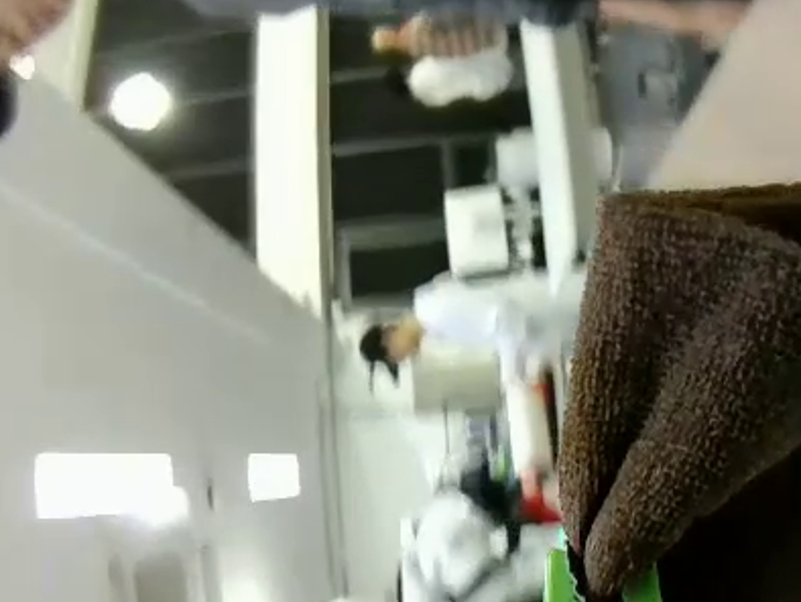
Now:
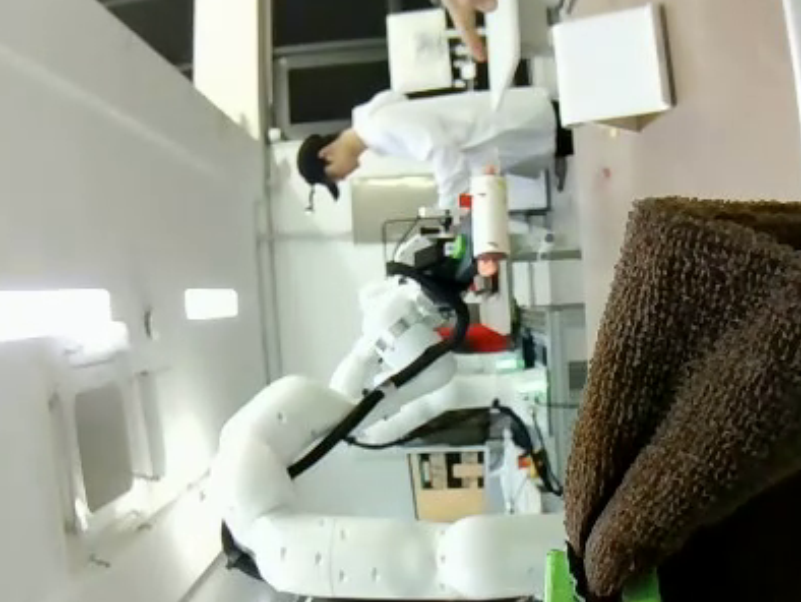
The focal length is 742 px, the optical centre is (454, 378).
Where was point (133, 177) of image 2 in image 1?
[197, 353]
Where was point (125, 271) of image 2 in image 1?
[188, 446]
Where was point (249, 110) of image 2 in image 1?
[311, 288]
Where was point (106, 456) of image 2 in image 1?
out of view
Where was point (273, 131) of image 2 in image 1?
[335, 306]
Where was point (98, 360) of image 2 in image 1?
[159, 531]
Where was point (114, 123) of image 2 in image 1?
[179, 298]
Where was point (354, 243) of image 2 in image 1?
[416, 419]
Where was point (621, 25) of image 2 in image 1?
hidden
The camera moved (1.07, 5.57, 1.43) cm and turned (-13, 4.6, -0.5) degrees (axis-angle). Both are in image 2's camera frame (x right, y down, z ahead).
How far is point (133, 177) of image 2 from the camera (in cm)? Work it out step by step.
In image 1: (197, 353)
Lens distortion: too large to triangulate
Depth by eye ≈ 347.2 cm
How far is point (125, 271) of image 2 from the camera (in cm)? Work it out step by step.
In image 1: (188, 446)
Lens distortion: too large to triangulate
Depth by eye ≈ 335.2 cm
